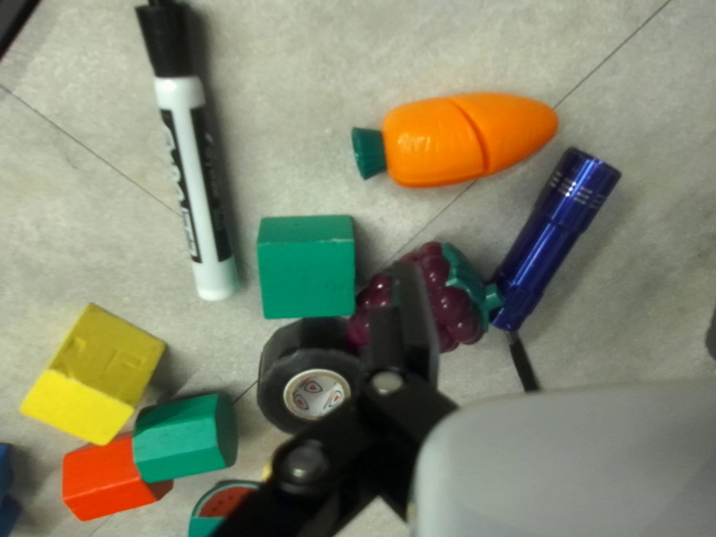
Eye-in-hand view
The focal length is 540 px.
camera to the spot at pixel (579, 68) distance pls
approx. 213 millimetres
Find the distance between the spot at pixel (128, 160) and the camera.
approx. 220 millimetres
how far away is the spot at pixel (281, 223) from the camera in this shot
approx. 230 millimetres
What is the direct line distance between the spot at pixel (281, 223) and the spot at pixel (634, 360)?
approx. 214 millimetres
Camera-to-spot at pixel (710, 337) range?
approx. 153 millimetres
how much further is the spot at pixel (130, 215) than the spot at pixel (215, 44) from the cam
approx. 32 millimetres
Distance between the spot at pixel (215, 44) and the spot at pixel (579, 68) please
approx. 142 millimetres
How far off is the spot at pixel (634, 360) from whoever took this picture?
approx. 299 millimetres
